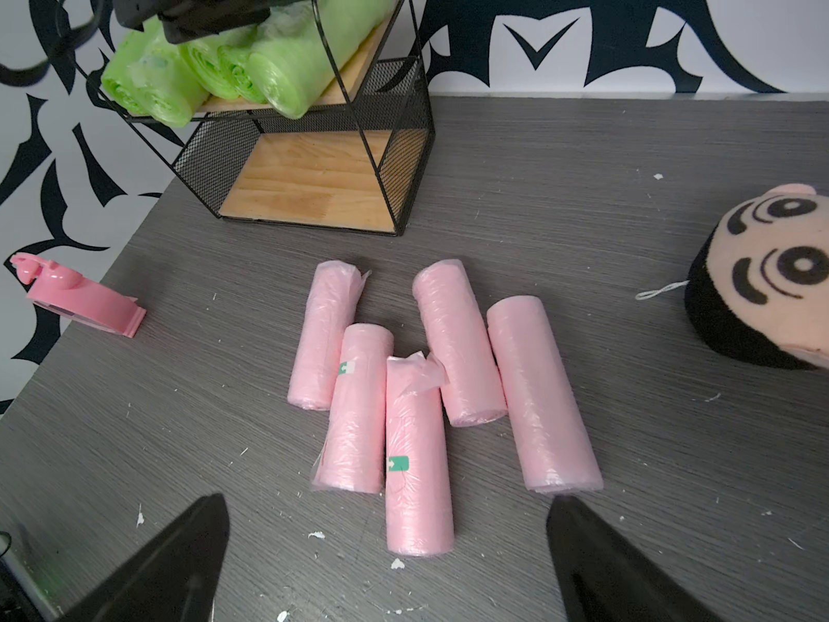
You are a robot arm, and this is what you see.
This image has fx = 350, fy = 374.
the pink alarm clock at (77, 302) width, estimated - 54 millimetres
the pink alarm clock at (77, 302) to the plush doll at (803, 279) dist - 643 millimetres
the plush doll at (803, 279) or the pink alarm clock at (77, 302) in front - The plush doll
